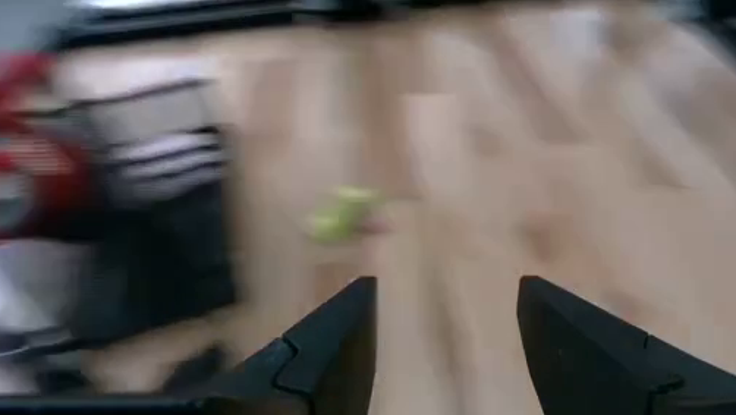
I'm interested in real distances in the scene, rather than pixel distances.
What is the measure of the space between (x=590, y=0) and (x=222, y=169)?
1.565 feet

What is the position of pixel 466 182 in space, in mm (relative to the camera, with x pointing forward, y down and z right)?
(353, -19, 75)

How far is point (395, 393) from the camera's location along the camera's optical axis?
0.245 metres

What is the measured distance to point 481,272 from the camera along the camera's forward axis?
0.961ft

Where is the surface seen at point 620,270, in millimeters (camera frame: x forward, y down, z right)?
(279, 39, 156)

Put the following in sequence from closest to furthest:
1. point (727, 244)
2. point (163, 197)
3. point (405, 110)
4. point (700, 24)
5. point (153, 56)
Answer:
1. point (727, 244)
2. point (163, 197)
3. point (405, 110)
4. point (700, 24)
5. point (153, 56)

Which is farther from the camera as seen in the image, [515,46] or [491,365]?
[515,46]

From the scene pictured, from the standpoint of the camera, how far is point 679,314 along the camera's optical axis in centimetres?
25.2

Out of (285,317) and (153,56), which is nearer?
(285,317)

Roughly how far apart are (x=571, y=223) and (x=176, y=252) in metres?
0.267

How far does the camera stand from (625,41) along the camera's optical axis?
0.480 m

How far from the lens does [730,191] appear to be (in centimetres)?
31.1

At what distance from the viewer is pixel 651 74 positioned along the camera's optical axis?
43.0 cm

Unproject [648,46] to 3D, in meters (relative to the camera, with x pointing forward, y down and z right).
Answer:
(0.466, -0.167, 0.290)

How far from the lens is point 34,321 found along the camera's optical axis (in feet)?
0.996

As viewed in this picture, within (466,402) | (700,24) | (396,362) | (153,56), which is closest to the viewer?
(466,402)

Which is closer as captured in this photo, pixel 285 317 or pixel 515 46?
pixel 285 317

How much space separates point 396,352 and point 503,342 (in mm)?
60

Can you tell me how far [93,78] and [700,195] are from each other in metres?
0.599

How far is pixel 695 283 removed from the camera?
0.264 m

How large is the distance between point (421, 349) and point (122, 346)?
175 millimetres

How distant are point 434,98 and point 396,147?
78 millimetres

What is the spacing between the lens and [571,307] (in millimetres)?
84
